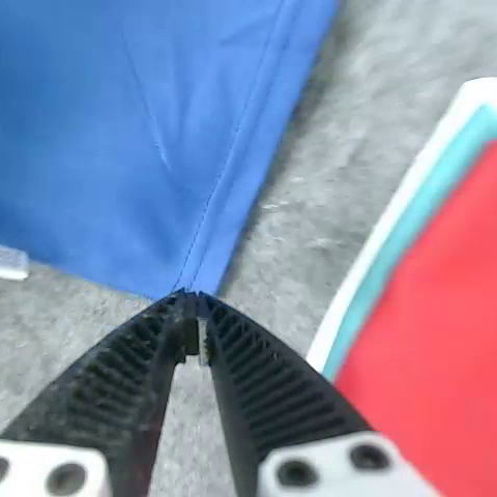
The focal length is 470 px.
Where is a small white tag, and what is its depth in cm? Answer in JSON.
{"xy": [3, 262], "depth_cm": 19.1}
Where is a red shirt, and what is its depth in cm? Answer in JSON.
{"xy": [461, 312], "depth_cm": 16.8}
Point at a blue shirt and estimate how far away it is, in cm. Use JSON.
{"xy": [89, 136], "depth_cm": 18.0}
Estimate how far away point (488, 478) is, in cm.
18.3
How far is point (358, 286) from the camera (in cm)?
18.8
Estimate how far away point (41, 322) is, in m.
0.197
